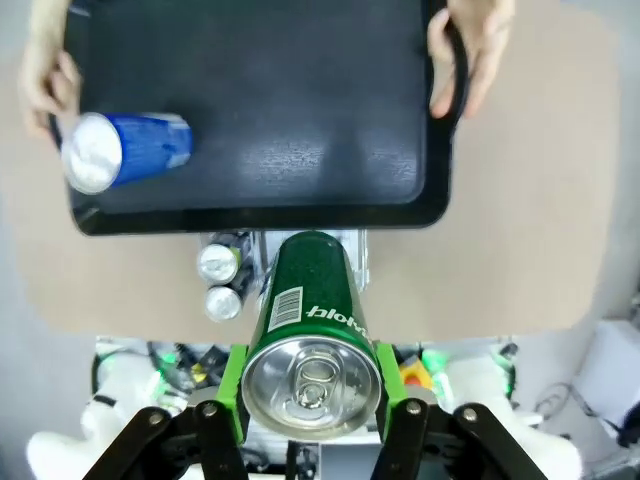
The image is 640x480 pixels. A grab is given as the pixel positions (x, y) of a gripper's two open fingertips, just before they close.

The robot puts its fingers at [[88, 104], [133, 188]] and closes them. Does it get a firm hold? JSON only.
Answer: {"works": true}

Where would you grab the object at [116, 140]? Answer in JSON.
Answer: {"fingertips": [[107, 96], [109, 206]]}

